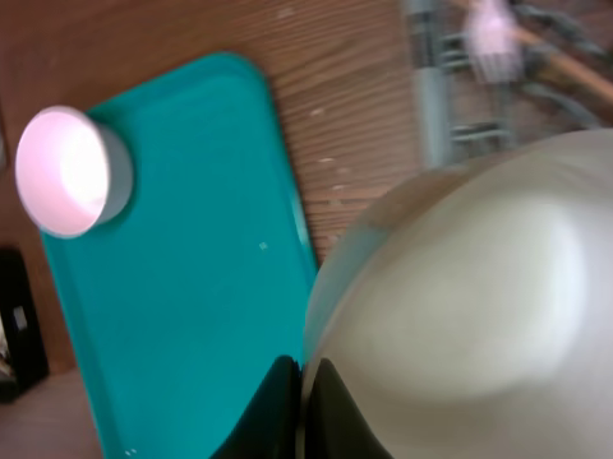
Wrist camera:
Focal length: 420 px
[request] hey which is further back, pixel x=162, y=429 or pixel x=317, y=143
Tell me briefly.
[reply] Pixel x=162, y=429.
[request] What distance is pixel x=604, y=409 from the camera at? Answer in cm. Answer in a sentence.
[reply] That's 13.4 centimetres.
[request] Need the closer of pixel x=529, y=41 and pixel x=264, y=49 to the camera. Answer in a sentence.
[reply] It looks like pixel x=529, y=41 is nearer.
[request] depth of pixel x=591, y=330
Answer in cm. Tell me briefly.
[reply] Approximately 13.9 centimetres.
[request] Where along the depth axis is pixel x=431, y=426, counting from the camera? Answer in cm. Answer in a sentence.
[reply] The camera is 14.1 centimetres from pixel x=431, y=426.
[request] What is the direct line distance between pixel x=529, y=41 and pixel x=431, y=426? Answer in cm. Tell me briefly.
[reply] Roughly 26.2 centimetres in a straight line.
